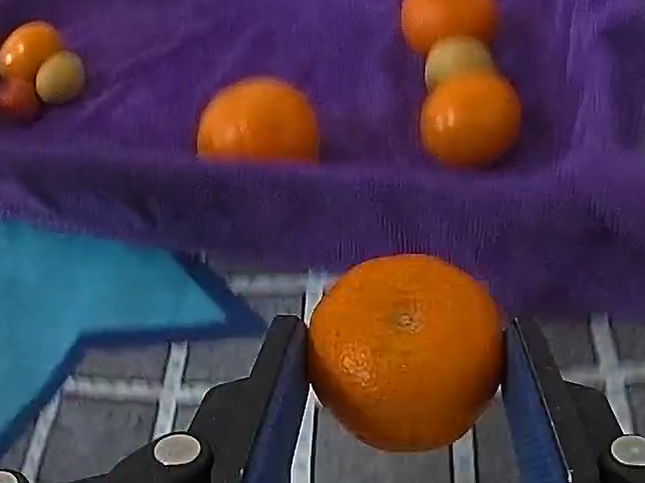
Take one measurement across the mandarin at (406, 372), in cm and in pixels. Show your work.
Actual size ≈ 3.7 cm
Opposite edges: (406, 254), (406, 452)
Size in the image = 452 - 254 = 198 px
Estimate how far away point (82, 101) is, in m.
0.261
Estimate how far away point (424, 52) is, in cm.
25.5
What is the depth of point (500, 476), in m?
0.143
